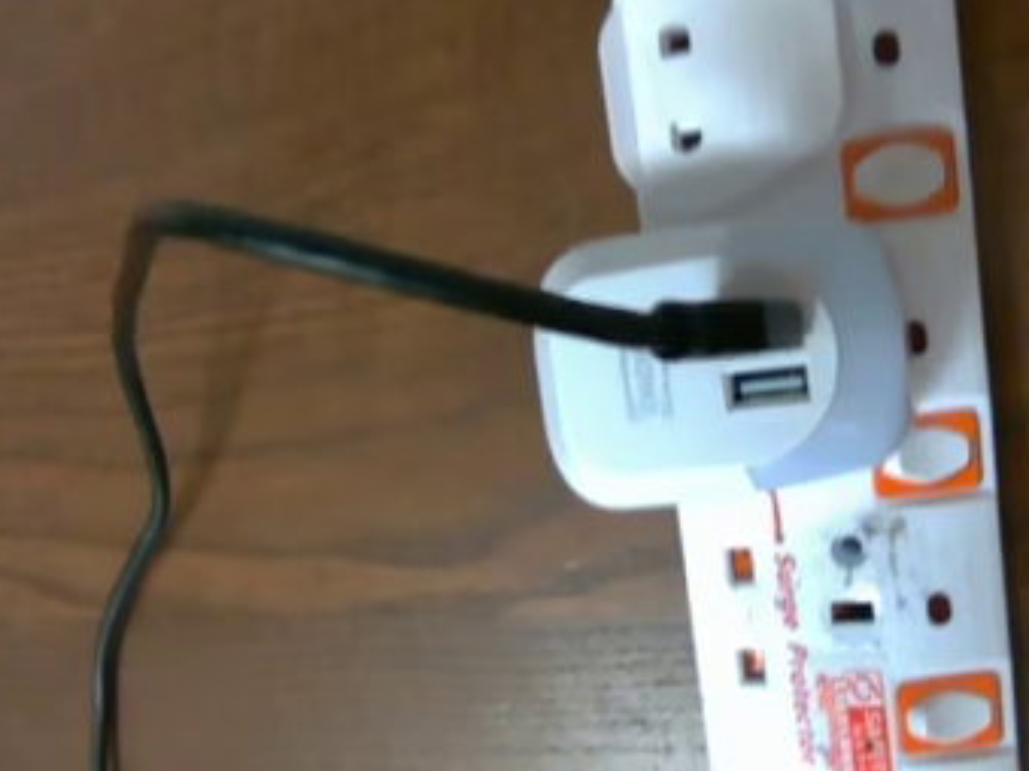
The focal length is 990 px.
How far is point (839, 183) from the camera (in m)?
0.187
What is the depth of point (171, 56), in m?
0.265
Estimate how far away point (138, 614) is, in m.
0.303
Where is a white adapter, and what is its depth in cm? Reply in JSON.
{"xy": [775, 47], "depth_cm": 18.3}
